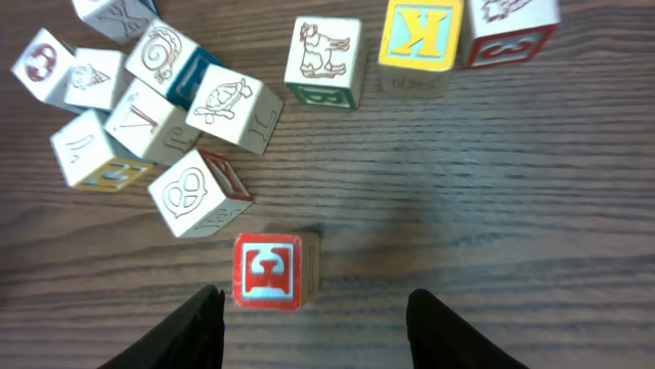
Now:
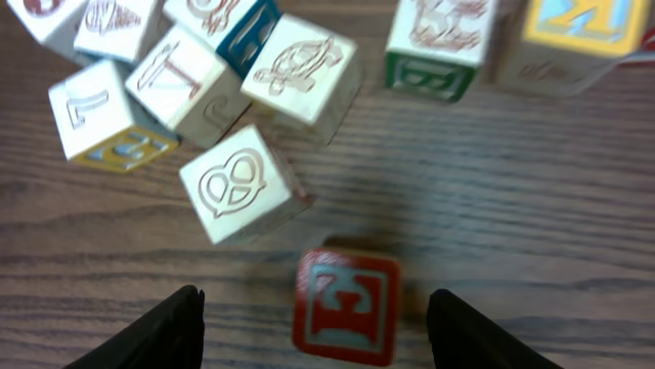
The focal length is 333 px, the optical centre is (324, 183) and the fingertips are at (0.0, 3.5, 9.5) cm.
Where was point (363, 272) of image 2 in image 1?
[277, 245]
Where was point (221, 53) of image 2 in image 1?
[169, 98]
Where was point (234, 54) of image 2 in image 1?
[183, 94]
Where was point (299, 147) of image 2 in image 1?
[242, 158]
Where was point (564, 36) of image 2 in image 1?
[406, 58]
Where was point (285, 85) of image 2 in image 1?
[215, 117]
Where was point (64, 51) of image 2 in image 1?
[59, 105]
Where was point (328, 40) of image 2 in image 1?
[240, 81]
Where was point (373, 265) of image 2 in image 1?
[284, 240]
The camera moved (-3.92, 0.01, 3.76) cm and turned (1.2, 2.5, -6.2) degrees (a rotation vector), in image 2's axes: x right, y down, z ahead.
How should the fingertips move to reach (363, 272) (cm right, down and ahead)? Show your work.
Same point in image 1: (277, 245)
Lens distortion: small
Without the rotation = (277, 245) rotated by (-1.2, -2.5, 6.2) degrees = (255, 246)
Shift in x = 255 - 363 = -108 px
Pixels from centre = 255 - 324 = -69 px
Depth = (focal length · move right - pixels from centre · move ahead) / shift = (333 · (-3.92) - (-69) · 3.76) / (-108) = (-1305.36 - (-259.44)) / (-108) = -1045.92 / (-108) = 9.7 cm
Right of the camera = (x - centre x) · depth / focal length = (363 - 324) · 9.7 / 333 = 1.1 cm
Down from the camera = (y - centre y) · depth / focal length = (272 - 183) · 9.7 / 333 = 2.6 cm
Offset = (right, down, depth) - fingertips = (1.1, 2.6, 9.7) - (0.0, 3.5, 9.5) = (1.1, -0.9, 0.2) cm
Would closing now pinch that exact spot? maybe
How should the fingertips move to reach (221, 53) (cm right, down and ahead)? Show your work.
Same point in image 1: (169, 98)
Lens distortion: small
Without the rotation = (169, 98) rotated by (-1.2, -2.5, 6.2) degrees = (162, 86)
Shift in x = 162 - 221 = -59 px
Pixels from centre = 162 - 324 = -162 px
Depth = (focal length · move right - pixels from centre · move ahead) / shift = (333 · (-3.92) - (-162) · 3.76) / (-59) = (-1305.36 - (-609.12)) / (-59) = -696.24 / (-59) = 11.8 cm
Right of the camera = (x - centre x) · depth / focal length = (221 - 324) · 11.8 / 333 = -3.6 cm
Down from the camera = (y - centre y) · depth / focal length = (53 - 183) · 11.8 / 333 = -4.6 cm
Offset = (right, down, depth) - fingertips = (-3.6, -4.6, 11.8) - (0.0, 3.5, 9.5) = (-3.6, -8.1, 2.3) cm
Would closing now pinch that exact spot? no
